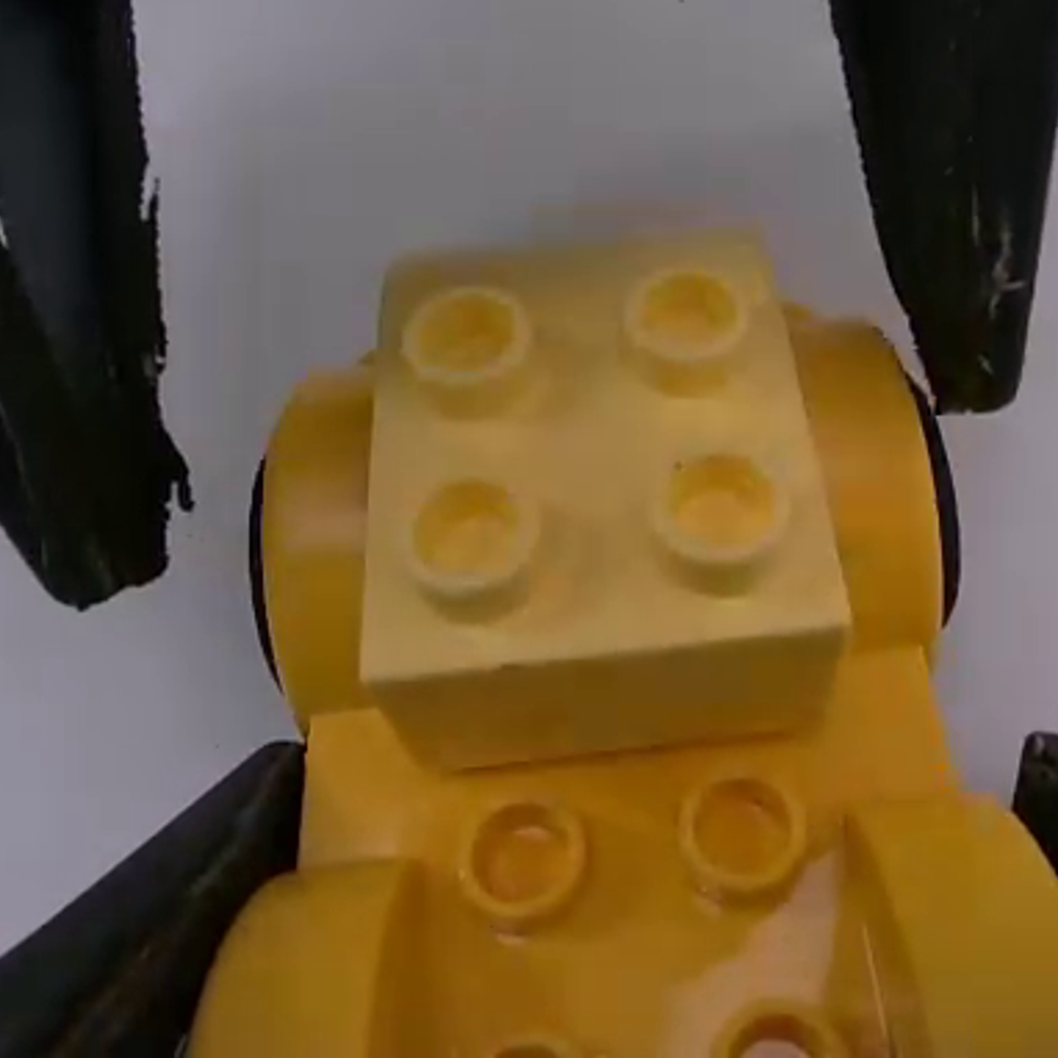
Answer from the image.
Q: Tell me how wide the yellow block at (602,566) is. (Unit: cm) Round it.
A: To fit around the yellow block at (602,566), the fingers should spread 3 centimetres.
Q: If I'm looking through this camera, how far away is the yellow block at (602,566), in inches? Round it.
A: The distance between the lens and the yellow block at (602,566) is 3 inches.
